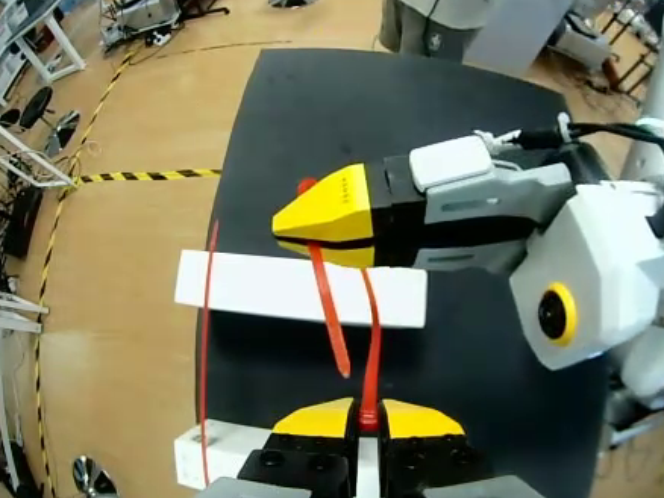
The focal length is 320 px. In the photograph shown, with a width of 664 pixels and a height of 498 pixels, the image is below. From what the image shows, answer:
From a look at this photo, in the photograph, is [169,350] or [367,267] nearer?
[367,267]

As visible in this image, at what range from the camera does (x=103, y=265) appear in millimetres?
1276

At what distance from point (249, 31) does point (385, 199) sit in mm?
2119

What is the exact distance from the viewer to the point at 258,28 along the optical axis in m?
1.651

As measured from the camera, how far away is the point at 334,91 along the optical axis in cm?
53.3

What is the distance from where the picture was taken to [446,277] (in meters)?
0.441

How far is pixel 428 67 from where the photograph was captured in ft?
1.811

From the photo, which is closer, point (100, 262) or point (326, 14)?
point (100, 262)

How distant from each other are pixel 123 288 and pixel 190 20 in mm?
1897

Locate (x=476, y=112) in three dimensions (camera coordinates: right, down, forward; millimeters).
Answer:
(262, -261, 519)

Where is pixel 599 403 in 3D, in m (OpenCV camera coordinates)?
(0.465, 0.275, 0.370)

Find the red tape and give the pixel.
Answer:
(335, 338)

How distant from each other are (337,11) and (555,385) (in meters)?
2.227

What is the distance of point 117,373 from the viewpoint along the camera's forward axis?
1146mm

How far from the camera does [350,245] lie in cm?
14.7

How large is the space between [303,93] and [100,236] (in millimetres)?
1380

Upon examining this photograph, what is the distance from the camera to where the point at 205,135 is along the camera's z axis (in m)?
1.429

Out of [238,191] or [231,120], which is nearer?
[238,191]
